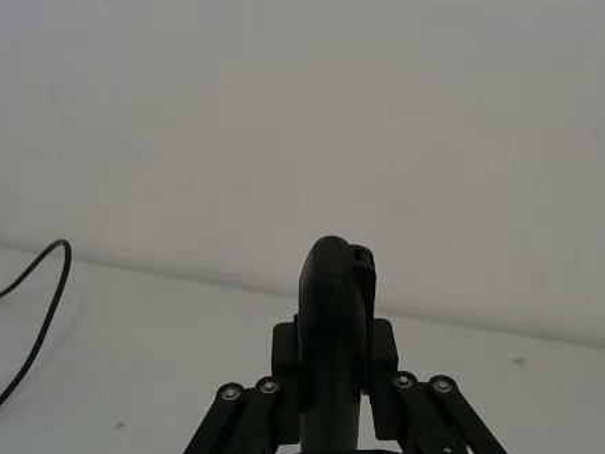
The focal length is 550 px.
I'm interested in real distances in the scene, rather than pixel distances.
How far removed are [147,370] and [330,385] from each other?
24.4cm

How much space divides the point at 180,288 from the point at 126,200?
9.3cm

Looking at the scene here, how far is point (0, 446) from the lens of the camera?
0.981ft

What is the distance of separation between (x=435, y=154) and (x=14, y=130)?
349 mm

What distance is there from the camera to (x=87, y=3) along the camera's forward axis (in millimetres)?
402

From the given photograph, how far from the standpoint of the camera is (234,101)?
41.6 cm

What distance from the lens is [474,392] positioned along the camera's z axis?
346 millimetres

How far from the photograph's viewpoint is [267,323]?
41.4 centimetres

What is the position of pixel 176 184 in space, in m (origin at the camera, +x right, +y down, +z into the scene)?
(-0.105, -0.035, 0.458)

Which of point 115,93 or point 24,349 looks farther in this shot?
point 115,93

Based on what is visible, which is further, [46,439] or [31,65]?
[31,65]

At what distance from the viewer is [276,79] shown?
0.401 m

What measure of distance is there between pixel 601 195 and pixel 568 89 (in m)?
0.082

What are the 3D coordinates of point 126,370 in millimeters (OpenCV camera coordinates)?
(-116, 95, 360)

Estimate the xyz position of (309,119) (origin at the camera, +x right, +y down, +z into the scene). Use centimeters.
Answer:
(0.5, -8.1, 41.0)

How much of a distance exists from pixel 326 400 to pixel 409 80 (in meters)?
0.284

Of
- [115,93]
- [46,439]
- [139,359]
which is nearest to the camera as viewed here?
[46,439]

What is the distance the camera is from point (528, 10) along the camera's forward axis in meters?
0.348

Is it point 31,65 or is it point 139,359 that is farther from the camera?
point 31,65

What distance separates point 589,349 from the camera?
384mm

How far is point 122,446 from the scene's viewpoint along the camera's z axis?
30.4 cm

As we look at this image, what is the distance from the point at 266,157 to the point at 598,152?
242mm

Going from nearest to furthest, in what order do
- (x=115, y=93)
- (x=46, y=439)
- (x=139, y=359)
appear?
1. (x=46, y=439)
2. (x=139, y=359)
3. (x=115, y=93)
